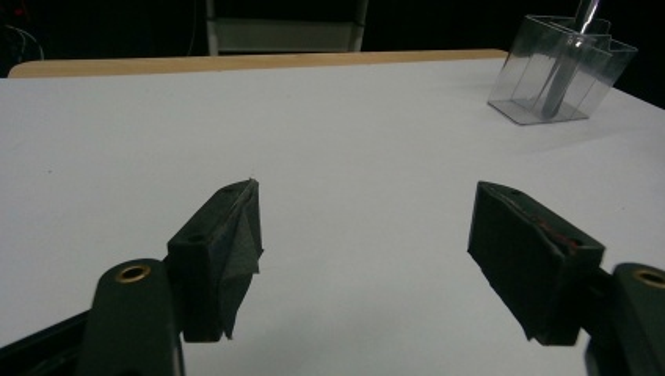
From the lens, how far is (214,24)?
1.496m

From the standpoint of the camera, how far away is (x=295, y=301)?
18.3cm

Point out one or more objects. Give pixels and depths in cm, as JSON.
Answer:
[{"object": "brush handle", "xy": [559, 77], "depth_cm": 35.6}]

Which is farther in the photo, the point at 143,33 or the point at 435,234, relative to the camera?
the point at 143,33

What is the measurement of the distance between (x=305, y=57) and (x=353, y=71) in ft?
0.345

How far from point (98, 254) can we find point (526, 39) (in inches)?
16.76

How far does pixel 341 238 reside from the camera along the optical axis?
22.2 cm

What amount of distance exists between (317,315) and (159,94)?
0.891 ft

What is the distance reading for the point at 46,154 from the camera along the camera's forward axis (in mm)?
242

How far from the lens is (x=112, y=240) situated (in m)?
0.196

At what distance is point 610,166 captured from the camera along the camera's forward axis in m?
0.346

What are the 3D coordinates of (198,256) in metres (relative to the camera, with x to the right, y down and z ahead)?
(-0.026, 0.013, 0.067)

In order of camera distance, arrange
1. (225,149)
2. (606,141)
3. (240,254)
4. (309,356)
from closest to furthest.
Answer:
(240,254) → (309,356) → (225,149) → (606,141)

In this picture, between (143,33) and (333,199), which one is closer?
(333,199)

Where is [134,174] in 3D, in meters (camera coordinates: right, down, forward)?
(-0.141, -0.010, 0.240)

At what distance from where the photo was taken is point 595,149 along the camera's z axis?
1.210 ft

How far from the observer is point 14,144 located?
245 millimetres

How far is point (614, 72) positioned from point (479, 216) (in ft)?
1.377
